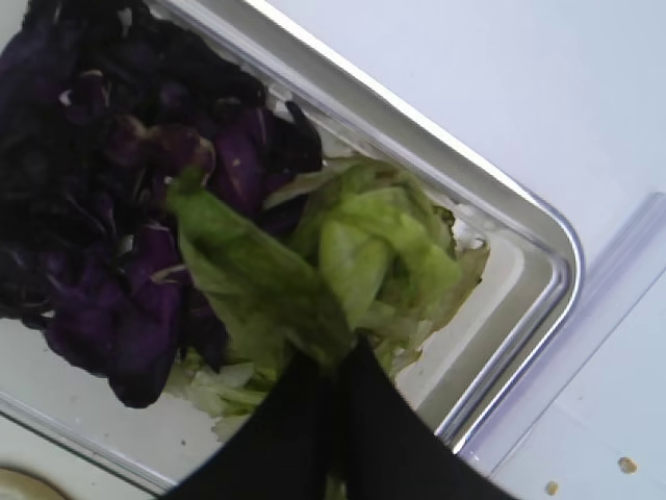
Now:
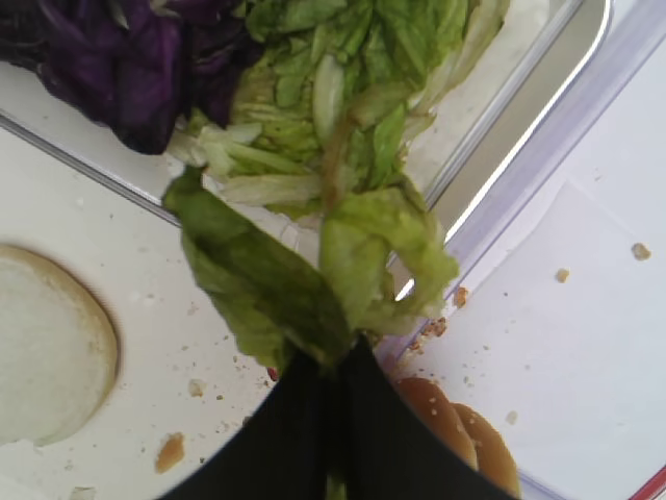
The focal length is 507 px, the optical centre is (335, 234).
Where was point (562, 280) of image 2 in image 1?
[552, 493]
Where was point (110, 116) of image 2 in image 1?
[108, 364]
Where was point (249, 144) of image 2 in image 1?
[241, 387]
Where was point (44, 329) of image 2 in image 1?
out of view
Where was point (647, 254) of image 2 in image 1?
[634, 468]
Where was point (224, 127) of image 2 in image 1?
[217, 370]
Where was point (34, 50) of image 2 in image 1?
[39, 309]
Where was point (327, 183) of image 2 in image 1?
hidden
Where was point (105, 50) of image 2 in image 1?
[107, 306]
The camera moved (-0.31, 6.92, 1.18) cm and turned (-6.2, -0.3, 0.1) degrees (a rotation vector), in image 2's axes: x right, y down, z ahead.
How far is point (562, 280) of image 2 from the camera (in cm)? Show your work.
Same point in image 1: (552, 493)
Lens distortion: small
Without the rotation = (552, 493) rotated by (6.2, 0.3, -0.1) degrees = (545, 427)
Shift in y = 427 - 280 = 147 px
Pixels from centre = 427 - 234 = 193 px
Depth = (focal length × move down - pixels from centre × move ahead) / shift = (507 × 6.92 - 193 × 1.18) / 147 = (3508.44 - 227.74) / 147 = 3280.7 / 147 = 22.3 cm
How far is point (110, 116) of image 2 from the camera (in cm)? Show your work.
Same point in image 1: (108, 364)
Lens distortion: small
Without the rotation = (108, 364) rotated by (6.2, 0.3, -0.1) degrees = (116, 307)
Shift in y = 307 - 116 = 191 px
Pixels from centre = 307 - 234 = 73 px
Depth = (focal length × move down - pixels from centre × move ahead) / shift = (507 × 6.92 - 73 × 1.18) / 191 = (3508.44 - 86.14) / 191 = 3422.3 / 191 = 17.9 cm
